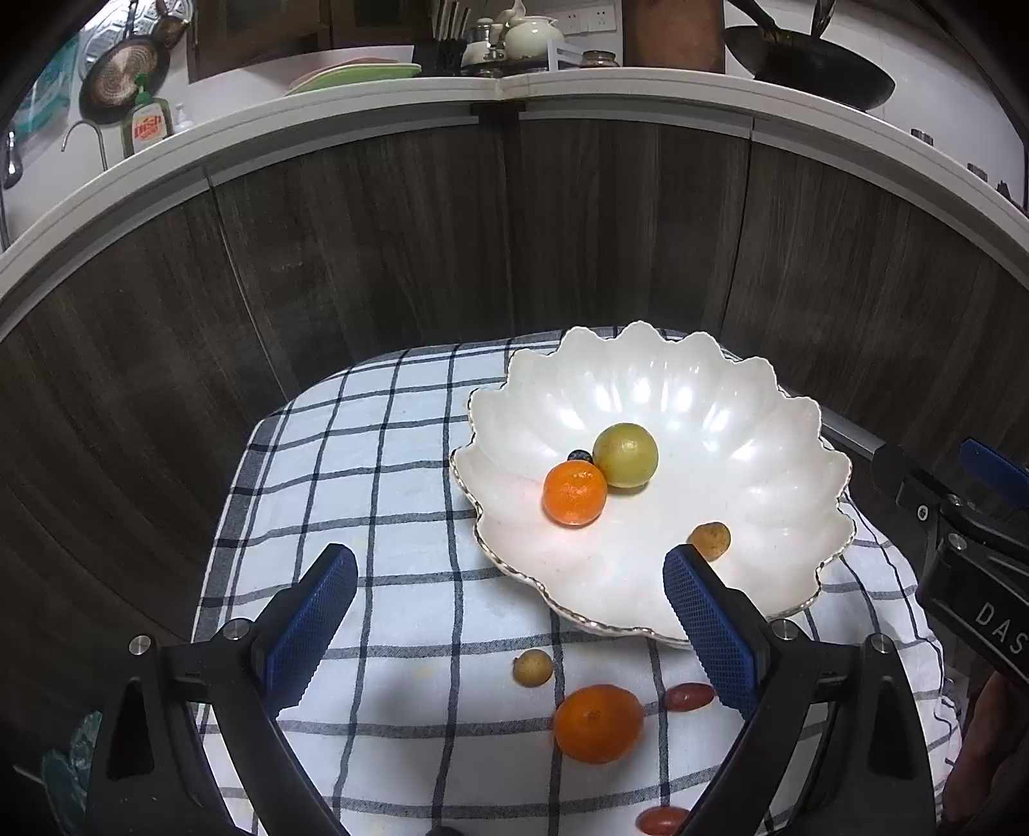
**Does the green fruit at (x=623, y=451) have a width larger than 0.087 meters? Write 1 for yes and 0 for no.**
0

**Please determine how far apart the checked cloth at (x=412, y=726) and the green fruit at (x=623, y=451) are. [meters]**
0.226

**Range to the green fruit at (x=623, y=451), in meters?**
0.264

